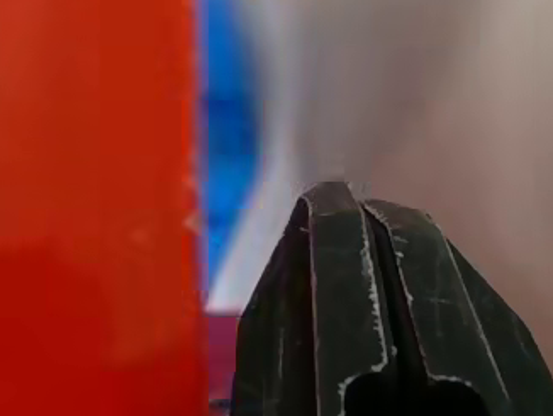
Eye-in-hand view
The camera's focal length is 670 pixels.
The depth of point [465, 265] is 7.4 centimeters.
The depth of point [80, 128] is 6.8 centimeters.
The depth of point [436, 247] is 7.4 centimeters.
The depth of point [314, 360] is 6.1 centimeters.
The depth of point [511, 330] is 6.6 centimeters.
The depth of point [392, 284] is 7.1 centimeters.
